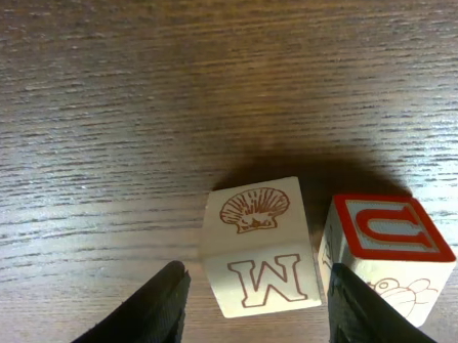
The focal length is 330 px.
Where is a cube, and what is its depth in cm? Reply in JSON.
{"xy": [254, 249], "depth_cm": 9.1}
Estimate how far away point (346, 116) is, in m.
0.100
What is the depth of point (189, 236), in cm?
12.4
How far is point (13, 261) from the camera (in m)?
0.131
